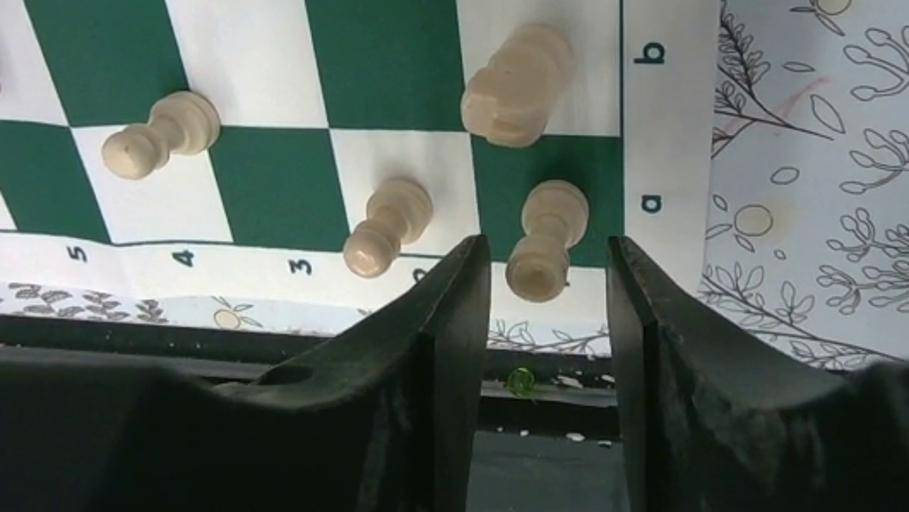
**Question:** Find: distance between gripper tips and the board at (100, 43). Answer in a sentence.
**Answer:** The gap between the jaw tips and the board at (100, 43) is about 5.0 inches.

